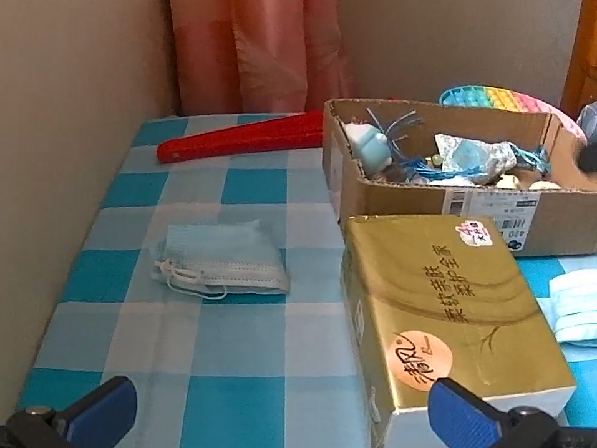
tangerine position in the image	Not visible.
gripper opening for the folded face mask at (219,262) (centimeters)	5
